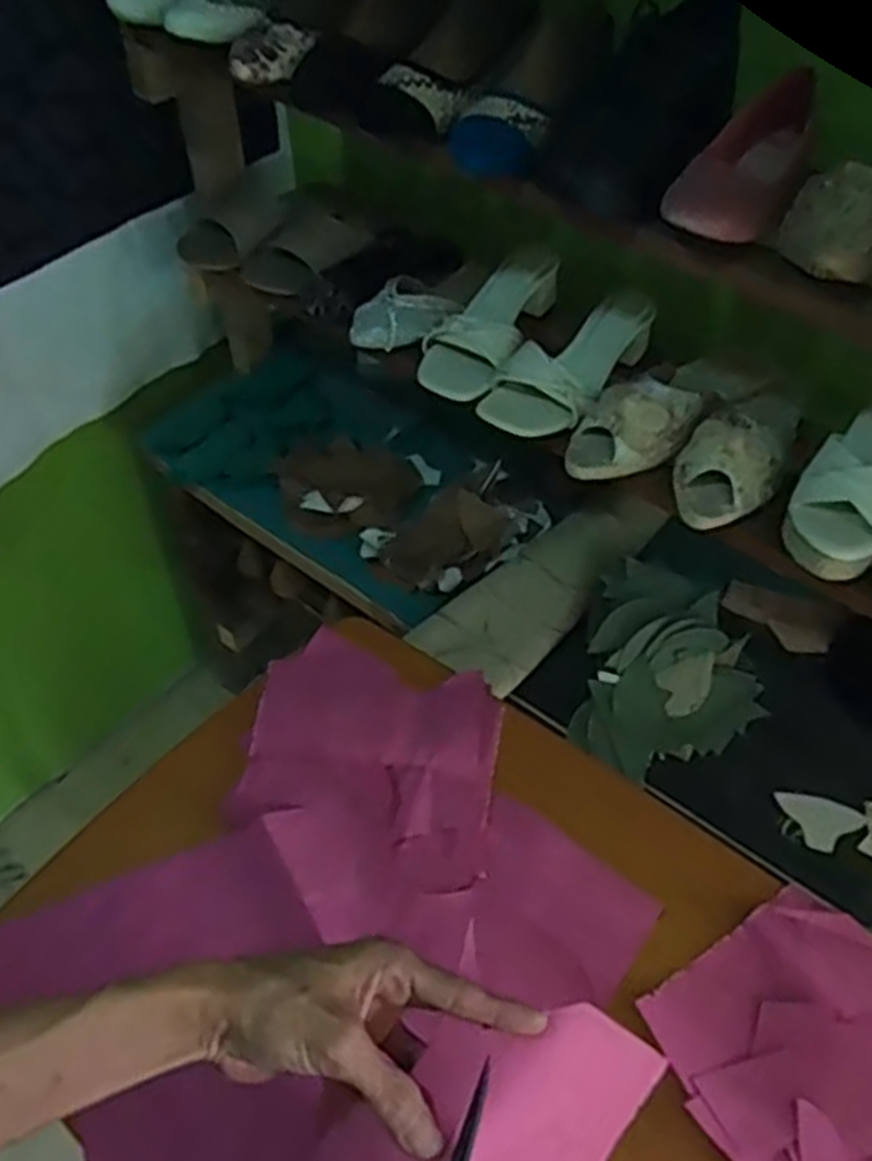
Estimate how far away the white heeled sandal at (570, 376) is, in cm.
95.7
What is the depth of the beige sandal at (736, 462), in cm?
86.9
